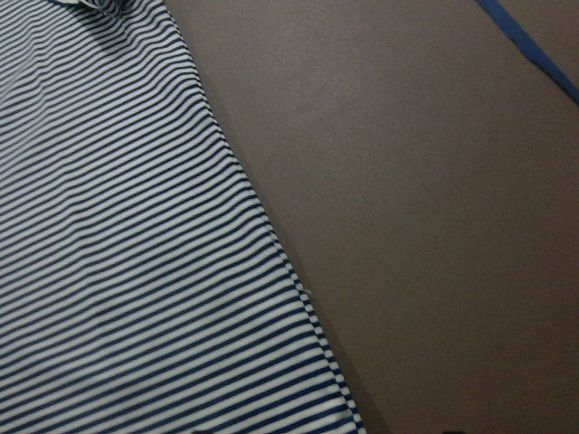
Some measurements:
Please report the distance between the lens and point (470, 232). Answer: 21.9 cm
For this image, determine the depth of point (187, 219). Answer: 25.2 cm
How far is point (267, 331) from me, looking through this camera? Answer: 22.2 cm
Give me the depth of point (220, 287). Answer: 23.5 cm
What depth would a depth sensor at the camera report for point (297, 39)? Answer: 27.3 cm
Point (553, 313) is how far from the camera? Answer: 20.1 cm
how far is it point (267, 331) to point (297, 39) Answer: 18.5 cm
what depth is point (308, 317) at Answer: 21.9 cm
